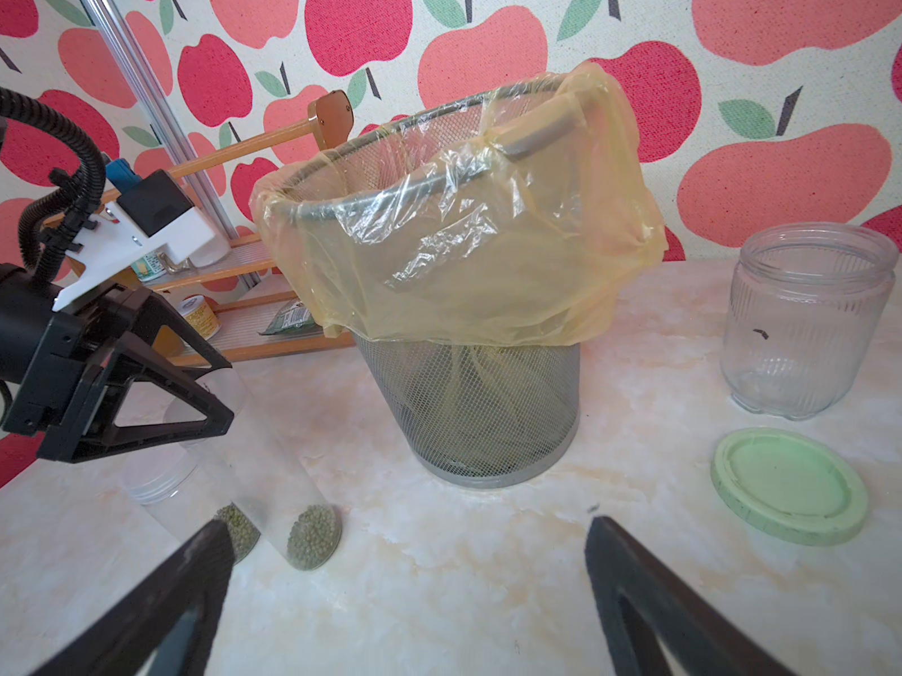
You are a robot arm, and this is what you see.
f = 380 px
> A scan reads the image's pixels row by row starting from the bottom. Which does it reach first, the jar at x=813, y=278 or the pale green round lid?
the pale green round lid
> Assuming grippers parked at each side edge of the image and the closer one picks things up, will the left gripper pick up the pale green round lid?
no
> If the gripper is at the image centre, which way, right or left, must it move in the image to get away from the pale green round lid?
left
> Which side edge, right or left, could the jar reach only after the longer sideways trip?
left
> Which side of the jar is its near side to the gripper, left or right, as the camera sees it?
left
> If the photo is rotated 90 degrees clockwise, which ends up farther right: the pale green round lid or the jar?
the jar
